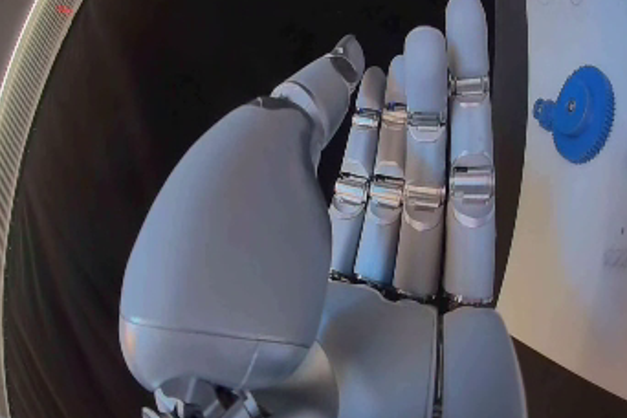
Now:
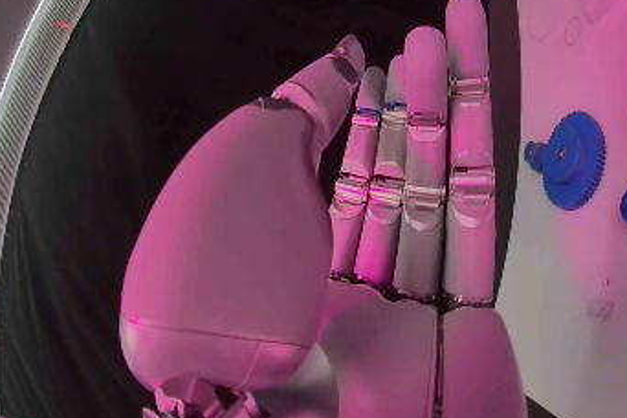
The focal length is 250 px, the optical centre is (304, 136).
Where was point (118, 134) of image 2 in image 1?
[121, 115]
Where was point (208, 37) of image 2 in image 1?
[211, 14]
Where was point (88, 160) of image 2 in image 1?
[92, 142]
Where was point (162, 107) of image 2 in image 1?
[165, 85]
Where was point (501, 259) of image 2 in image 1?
[511, 221]
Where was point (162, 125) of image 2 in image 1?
[166, 103]
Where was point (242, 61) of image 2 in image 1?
[246, 37]
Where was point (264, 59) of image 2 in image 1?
[269, 34]
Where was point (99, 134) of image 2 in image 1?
[103, 116]
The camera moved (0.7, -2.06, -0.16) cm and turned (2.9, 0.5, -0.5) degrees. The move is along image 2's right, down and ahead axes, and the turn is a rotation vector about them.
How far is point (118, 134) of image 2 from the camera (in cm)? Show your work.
Match in image 1: (121, 115)
Lens distortion: too large to triangulate
Depth by eye ≈ 67.2 cm
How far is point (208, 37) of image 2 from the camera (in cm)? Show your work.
Match in image 1: (211, 14)
Lens distortion: too large to triangulate
Depth by eye ≈ 70.9 cm
